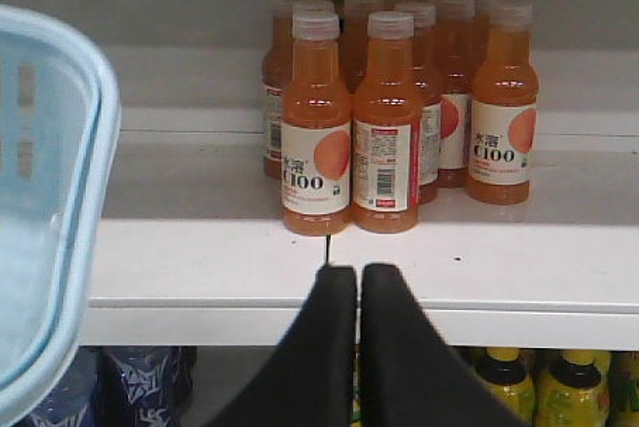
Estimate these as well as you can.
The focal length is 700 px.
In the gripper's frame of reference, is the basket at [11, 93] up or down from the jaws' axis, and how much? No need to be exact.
32 millimetres down

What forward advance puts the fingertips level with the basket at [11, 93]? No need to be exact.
235 millimetres

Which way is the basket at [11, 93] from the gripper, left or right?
left

